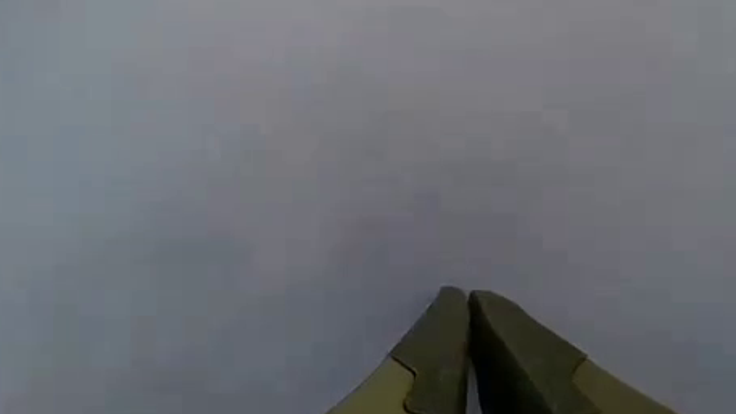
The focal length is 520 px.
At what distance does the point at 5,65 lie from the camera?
3.74 inches

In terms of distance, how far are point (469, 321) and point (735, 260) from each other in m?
0.05

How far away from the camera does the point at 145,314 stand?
3.47 inches

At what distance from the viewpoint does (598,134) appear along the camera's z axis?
93 mm

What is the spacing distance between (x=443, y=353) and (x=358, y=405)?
0.058ft

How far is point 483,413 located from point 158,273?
6.0 cm

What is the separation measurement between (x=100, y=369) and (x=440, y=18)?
83 millimetres

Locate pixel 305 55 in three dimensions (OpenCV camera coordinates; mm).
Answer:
(-11, -27, 94)

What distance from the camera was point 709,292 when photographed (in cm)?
9.3

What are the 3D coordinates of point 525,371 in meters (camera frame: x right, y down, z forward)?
(0.021, 0.022, 0.068)

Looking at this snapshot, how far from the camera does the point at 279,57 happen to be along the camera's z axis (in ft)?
0.31

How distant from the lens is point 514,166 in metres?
0.09

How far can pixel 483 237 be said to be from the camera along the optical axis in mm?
94

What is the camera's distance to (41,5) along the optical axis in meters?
0.10

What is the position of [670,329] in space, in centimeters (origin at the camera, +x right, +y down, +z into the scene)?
(5.7, 2.3, 9.2)

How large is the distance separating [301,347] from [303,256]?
15 mm

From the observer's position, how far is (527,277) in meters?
0.09

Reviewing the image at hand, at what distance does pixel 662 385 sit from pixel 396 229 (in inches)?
2.27
